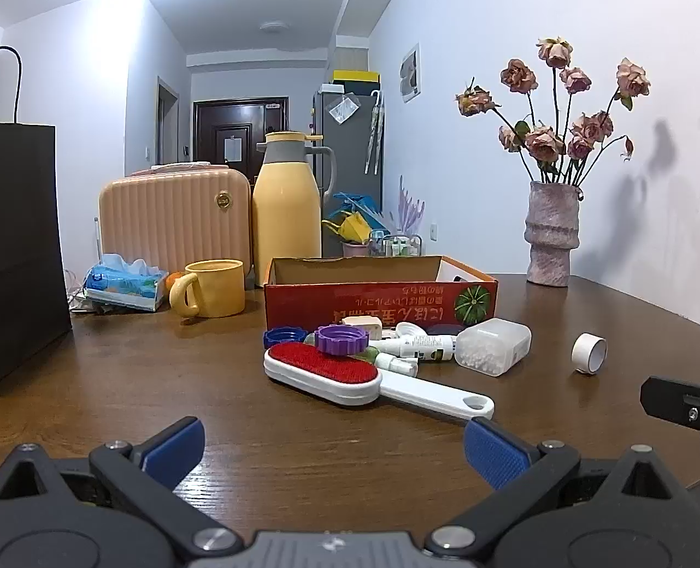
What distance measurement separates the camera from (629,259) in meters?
0.84

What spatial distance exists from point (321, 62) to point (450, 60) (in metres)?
3.25

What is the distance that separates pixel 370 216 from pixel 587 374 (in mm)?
2566

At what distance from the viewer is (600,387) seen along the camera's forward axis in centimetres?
38.7

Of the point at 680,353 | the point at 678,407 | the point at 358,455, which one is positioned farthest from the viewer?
the point at 680,353

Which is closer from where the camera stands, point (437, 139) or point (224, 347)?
point (224, 347)

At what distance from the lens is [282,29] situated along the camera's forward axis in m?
3.68

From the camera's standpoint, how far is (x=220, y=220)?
2.436 feet

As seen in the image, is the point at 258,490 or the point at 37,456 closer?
the point at 37,456

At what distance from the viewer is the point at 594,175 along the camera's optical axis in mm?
954

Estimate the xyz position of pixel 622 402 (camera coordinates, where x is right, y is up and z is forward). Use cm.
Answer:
(28.8, -11.7, 34.7)

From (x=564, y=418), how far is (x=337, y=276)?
1.655 ft

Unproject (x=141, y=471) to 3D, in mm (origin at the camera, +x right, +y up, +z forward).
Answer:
(-45, -40, 73)

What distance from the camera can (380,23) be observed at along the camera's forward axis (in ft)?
10.12

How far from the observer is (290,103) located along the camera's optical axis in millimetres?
4682

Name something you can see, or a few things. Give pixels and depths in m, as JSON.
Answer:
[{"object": "red box", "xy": [381, 296], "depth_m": 0.540}]

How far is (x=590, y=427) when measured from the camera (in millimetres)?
309

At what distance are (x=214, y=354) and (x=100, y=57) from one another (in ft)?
10.20
